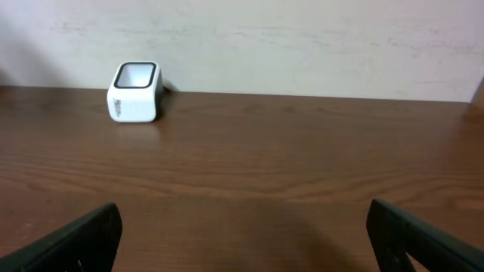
How far ahead of the fingertips, along the gripper's axis, is the white barcode scanner at (x=134, y=91)?
[A] 370 mm
[B] 189 mm
[C] 96 mm
[D] 49 mm
[A]
How far left or right of the fingertips is the white barcode scanner at (x=134, y=91)?
[A] right by 196 mm
[B] left by 196 mm
[B]
